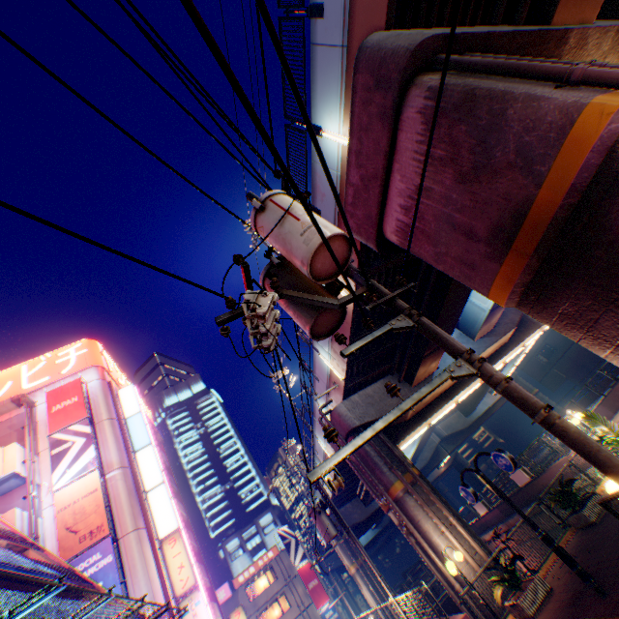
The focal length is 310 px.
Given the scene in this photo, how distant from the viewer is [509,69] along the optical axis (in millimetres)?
4582

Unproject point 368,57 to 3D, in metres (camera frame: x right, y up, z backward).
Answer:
(1.12, 4.75, -5.84)

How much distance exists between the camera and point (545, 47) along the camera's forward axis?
234 inches

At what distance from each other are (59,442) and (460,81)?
2999cm

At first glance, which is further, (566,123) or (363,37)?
(363,37)

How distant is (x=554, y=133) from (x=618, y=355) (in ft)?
10.8

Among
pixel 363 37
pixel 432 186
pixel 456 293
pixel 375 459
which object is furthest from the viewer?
pixel 375 459

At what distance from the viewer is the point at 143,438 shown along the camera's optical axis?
25188 millimetres

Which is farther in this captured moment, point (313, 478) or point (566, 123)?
point (566, 123)

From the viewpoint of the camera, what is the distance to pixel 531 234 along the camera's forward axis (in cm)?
479

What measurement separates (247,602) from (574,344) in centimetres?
5400

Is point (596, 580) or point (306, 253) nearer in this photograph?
point (306, 253)

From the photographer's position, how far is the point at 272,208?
15.4 feet

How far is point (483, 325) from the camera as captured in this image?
17.9m

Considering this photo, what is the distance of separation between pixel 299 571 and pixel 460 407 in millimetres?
28000

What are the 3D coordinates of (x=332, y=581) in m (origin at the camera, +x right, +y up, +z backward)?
(3.48, -41.73, -47.44)

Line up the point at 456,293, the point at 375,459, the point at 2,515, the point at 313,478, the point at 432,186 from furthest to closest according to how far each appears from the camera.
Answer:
the point at 2,515, the point at 375,459, the point at 456,293, the point at 432,186, the point at 313,478

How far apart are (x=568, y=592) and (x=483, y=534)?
68.2 feet

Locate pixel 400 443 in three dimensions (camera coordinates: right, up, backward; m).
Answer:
(4.73, -6.93, -16.02)

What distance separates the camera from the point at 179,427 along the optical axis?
261 feet

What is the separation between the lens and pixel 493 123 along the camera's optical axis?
461cm

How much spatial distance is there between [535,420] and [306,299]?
10.00 ft

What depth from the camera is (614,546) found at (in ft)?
26.4
